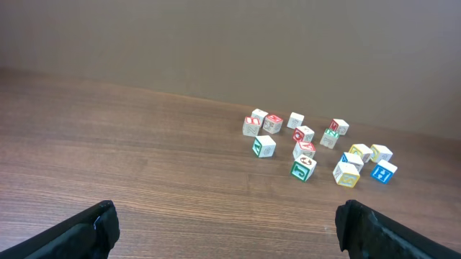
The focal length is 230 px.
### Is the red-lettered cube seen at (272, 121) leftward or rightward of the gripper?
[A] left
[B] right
[B] right

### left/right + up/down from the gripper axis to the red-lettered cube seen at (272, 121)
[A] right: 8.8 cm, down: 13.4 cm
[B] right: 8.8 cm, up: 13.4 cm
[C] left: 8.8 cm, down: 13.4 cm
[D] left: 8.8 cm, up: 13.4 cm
[A] right: 8.8 cm, down: 13.4 cm

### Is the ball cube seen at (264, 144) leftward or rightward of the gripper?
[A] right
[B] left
[A] right

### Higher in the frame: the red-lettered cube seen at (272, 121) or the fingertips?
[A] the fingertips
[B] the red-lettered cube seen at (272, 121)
[B] the red-lettered cube seen at (272, 121)

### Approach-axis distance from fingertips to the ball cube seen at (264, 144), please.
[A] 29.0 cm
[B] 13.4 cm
[A] 29.0 cm

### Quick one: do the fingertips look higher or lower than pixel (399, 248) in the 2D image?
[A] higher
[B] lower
[A] higher

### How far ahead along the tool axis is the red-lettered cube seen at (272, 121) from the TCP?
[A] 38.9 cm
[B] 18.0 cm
[A] 38.9 cm

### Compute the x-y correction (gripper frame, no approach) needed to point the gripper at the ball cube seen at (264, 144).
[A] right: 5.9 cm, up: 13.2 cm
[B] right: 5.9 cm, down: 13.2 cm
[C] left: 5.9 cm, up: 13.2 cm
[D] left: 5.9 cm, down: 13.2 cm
[B] right: 5.9 cm, down: 13.2 cm

